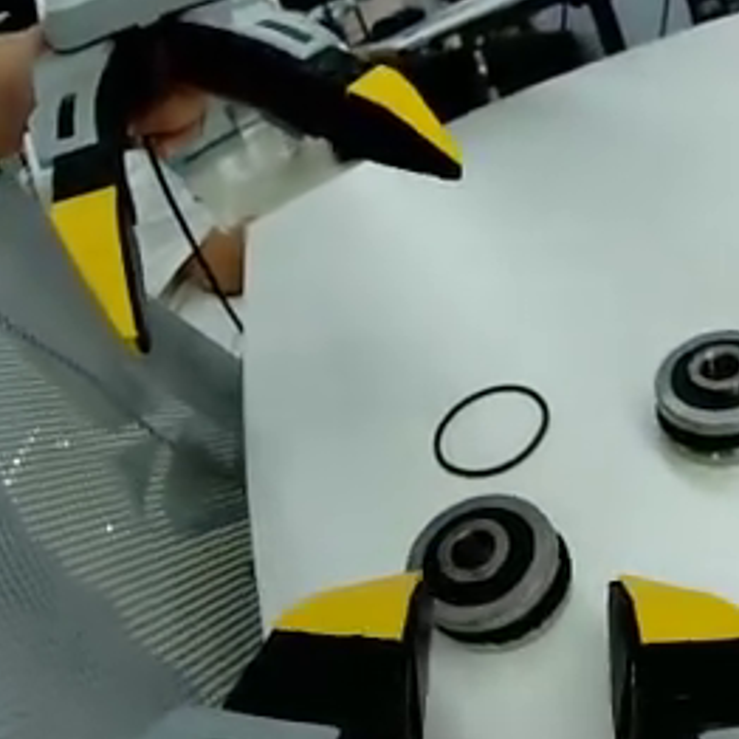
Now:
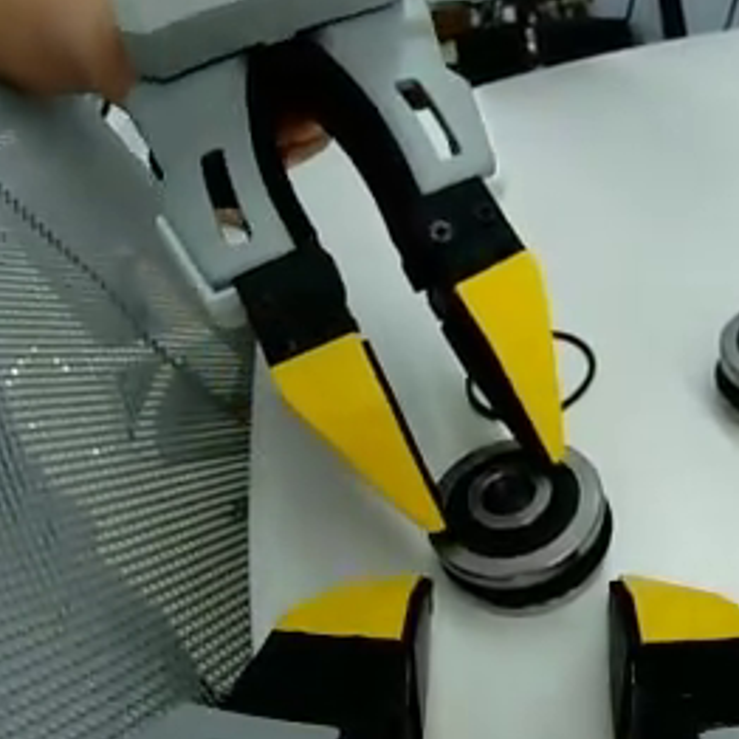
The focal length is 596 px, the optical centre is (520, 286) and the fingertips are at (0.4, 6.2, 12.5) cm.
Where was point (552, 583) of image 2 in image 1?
[523, 621]
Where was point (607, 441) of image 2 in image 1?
[561, 485]
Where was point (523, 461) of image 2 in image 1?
[485, 517]
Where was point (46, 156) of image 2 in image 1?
[24, 268]
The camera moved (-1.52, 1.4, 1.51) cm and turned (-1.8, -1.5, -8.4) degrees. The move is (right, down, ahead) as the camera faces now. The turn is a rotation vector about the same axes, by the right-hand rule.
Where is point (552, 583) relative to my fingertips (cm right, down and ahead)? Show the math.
Match in image 1: (523, 621)
Lens distortion: too large to triangulate
Depth by eye ≈ 11.6 cm
Right of the camera ≈ 0.7 cm
Down from the camera ≈ 6.4 cm
From the fingertips = (right, down, depth) − fingertips = (0.7, 6.4, 11.6) − (0.4, 6.2, 12.5) = (0.3, 0.2, -0.9) cm
Would closing now pinch that exact spot? yes
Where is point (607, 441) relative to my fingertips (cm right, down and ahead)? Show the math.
Match in image 1: (561, 485)
Lens distortion: small
With the camera's turn undone = (561, 485) rotated by (1.8, 1.5, 8.4) degrees = (548, 470)
Shift in x = 548 − 607 = -59 px
Pixels from centre = 548 − 520 = 28 px
Depth = (focal length × move right − pixels from centre × move ahead) / shift = (596 × (-1.52) − 28 × 1.51) / (-59) = (-905.92 − 42.28) / (-59) = -948.2 / (-59) = 16.1 cm
Right of the camera = (x − centre x) × depth / focal length = (607 − 520) × 16.1 / 596 = 2.4 cm
Down from the camera = (y − centre y) × depth / focal length = (441 − 286) × 16.1 / 596 = 4.2 cm
From the fingertips = (right, down, depth) − fingertips = (2.4, 4.2, 16.1) − (0.4, 6.2, 12.5) = (2.0, -2.0, 3.6) cm
Would closing now pinch that exact spot? no
